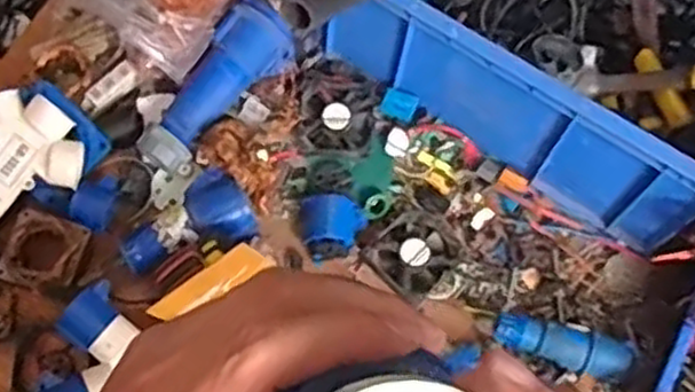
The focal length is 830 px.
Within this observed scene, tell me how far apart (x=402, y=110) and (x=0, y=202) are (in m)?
0.454

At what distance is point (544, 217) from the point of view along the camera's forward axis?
0.945 metres

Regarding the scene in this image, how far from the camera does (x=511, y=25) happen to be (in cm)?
97.3

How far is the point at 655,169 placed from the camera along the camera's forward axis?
82.6cm

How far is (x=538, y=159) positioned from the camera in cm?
93.6

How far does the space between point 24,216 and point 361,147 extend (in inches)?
14.76

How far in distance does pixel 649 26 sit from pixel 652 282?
0.926 ft

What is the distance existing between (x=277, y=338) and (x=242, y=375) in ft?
0.043

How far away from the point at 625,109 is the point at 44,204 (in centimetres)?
64.3

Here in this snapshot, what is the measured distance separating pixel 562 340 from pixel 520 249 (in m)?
0.117

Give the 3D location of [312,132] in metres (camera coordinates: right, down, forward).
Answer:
(-0.042, -0.070, 0.937)

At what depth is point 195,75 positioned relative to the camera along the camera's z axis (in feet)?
2.952

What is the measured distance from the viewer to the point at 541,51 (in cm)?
95.5

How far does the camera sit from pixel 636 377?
883 mm

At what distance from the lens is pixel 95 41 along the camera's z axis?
100.0cm

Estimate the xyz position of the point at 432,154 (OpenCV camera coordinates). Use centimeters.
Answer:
(9.2, -4.6, 96.0)

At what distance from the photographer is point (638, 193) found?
2.818 feet

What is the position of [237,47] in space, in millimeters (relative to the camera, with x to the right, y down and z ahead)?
(-123, -162, 915)
